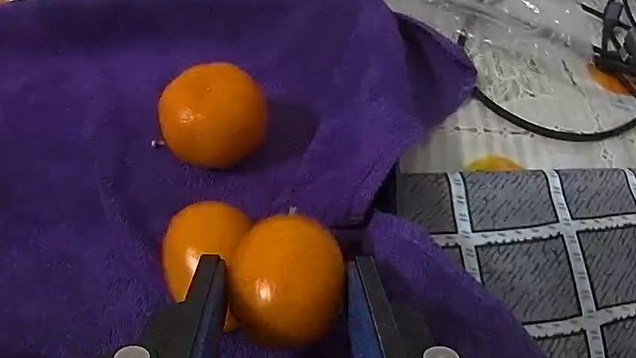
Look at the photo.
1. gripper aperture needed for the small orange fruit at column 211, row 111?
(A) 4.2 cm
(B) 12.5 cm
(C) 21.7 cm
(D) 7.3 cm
(A)
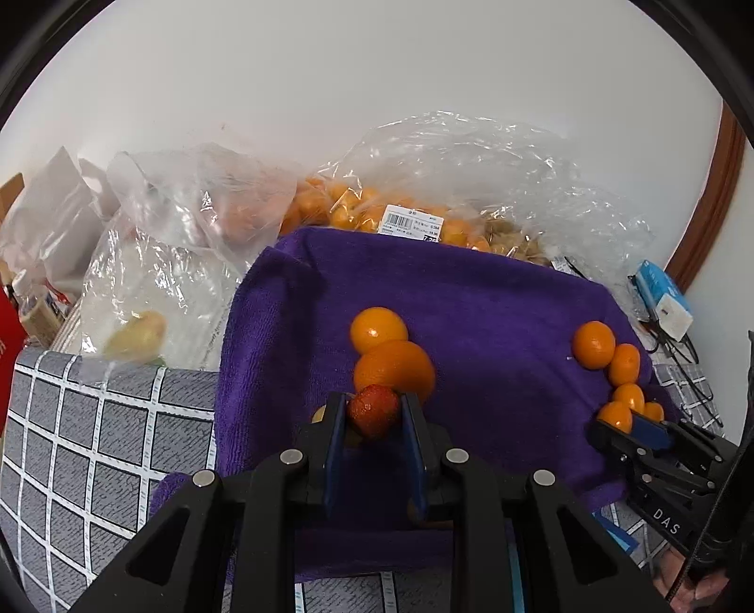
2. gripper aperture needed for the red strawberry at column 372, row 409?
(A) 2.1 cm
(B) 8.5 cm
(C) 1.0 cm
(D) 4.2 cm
(A)
